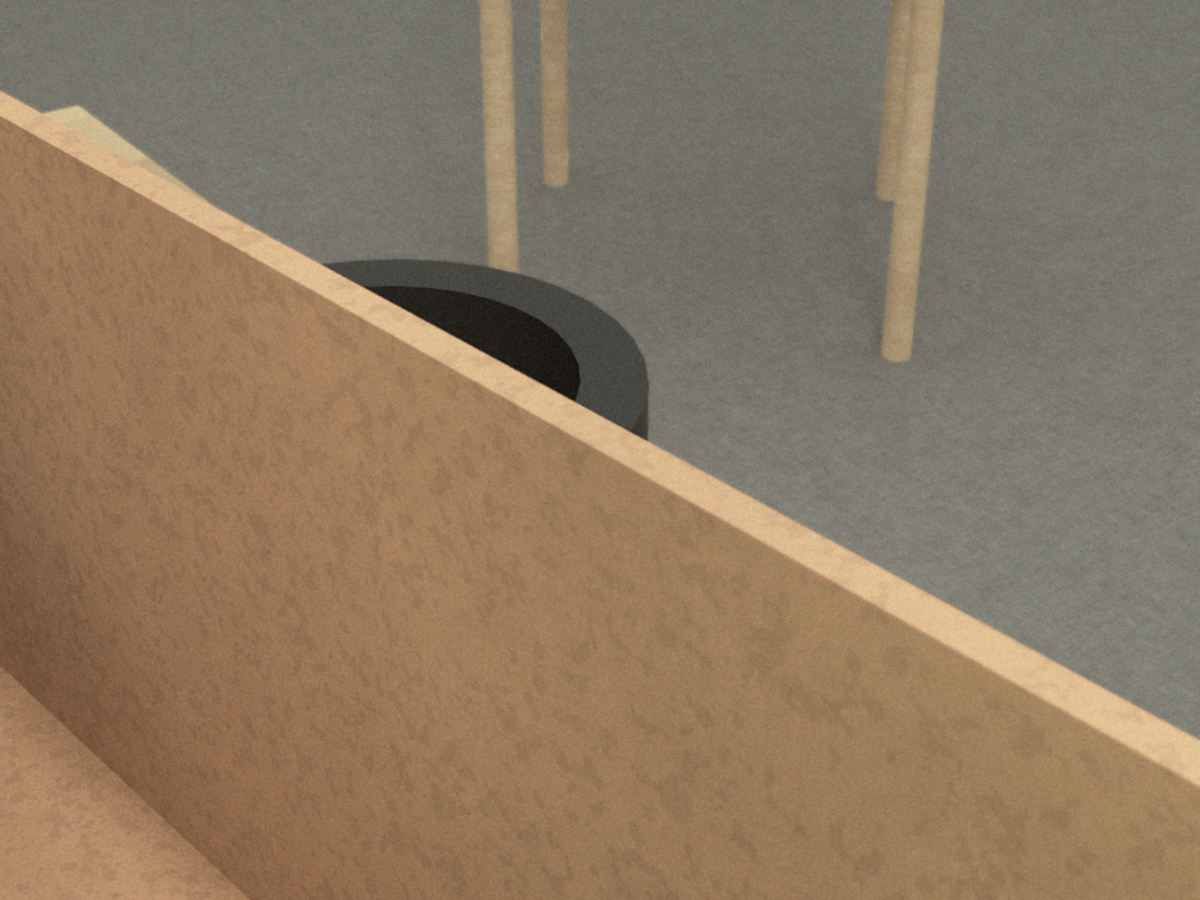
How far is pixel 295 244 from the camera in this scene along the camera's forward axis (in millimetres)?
2039

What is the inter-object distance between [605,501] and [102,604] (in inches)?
5.36

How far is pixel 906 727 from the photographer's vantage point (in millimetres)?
163

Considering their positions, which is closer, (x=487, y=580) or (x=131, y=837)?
(x=487, y=580)

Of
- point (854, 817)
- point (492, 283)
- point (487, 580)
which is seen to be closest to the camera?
point (854, 817)

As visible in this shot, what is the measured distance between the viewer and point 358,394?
0.213 meters

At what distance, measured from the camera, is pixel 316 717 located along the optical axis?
0.251 metres

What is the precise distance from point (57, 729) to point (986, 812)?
212 millimetres

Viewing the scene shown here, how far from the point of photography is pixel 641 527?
18.2cm

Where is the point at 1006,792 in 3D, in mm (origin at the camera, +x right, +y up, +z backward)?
(34, -28, -157)

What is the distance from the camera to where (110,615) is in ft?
0.964

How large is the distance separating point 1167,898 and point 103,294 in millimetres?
163

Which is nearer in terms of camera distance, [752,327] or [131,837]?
[131,837]

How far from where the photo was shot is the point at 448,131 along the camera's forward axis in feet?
7.594

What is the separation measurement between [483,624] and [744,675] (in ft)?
0.138

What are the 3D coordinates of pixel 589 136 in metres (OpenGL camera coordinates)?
(-0.013, 0.381, -2.300)

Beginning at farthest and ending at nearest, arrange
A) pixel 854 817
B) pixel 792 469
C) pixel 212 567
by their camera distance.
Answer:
pixel 792 469 → pixel 212 567 → pixel 854 817

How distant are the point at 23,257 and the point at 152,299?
1.44 inches

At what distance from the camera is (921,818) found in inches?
6.55

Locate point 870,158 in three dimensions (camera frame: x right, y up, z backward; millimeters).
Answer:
(320, 345, -2240)

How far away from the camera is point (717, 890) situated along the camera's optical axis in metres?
0.195

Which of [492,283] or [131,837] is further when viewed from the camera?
[492,283]

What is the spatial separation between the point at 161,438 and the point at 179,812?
7.6cm
